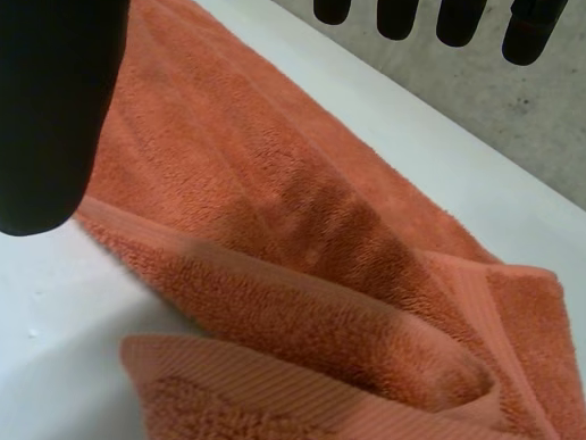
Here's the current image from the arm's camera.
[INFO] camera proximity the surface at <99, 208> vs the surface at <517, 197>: the surface at <99, 208>
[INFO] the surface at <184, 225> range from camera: 21.6cm
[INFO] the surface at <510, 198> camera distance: 47.8cm
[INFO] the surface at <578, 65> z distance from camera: 54.4cm
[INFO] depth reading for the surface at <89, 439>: 14.3cm
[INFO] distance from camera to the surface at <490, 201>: 43.9cm
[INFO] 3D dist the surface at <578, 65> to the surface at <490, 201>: 26.9cm
